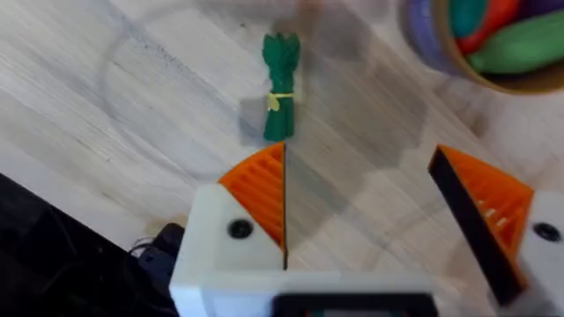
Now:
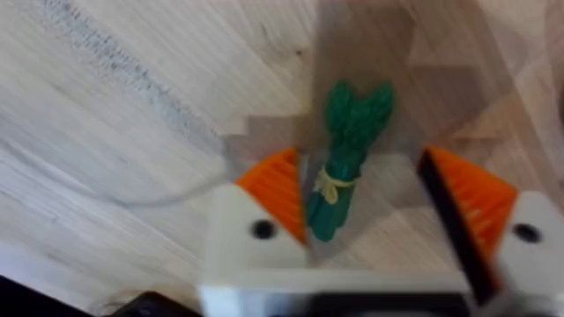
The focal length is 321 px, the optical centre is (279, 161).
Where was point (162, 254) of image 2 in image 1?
[179, 190]
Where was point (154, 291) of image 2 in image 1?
[175, 224]
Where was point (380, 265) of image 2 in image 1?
[327, 184]
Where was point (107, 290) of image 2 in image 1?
[142, 226]
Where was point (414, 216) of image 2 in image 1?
[340, 141]
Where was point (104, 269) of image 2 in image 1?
[141, 207]
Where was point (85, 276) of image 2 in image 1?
[128, 214]
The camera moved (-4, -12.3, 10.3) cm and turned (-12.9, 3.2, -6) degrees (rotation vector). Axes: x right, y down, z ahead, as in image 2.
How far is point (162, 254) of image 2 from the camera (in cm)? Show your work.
Match in image 1: (179, 190)
Lens distortion: small
Corrected for the turn = (179, 190) rotated by (12.9, -3.2, 6) degrees = (159, 105)
Disparity in y = 105 - 254 = -149 px
Pixels from centre = 105 - 161 = -56 px
Depth = (focal length * move down - pixels from centre * move ahead) / disparity = (321 * (-12.3) - (-56) * 10.3) / (-149) = (-3948.3 - (-576.8)) / (-149) = -3371.5 / (-149) = 22.6 cm
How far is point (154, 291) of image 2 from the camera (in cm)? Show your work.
Match in image 1: (175, 224)
Lens distortion: small
Corrected for the turn = (175, 224) rotated by (12.9, -3.2, 6) degrees = (154, 139)
Disparity in y = 139 - 291 = -152 px
Pixels from centre = 139 - 161 = -22 px
Depth = (focal length * move down - pixels from centre * move ahead) / disparity = (321 * (-12.3) - (-22) * 10.3) / (-152) = (-3948.3 - (-226.6)) / (-152) = -3721.7 / (-152) = 24.5 cm
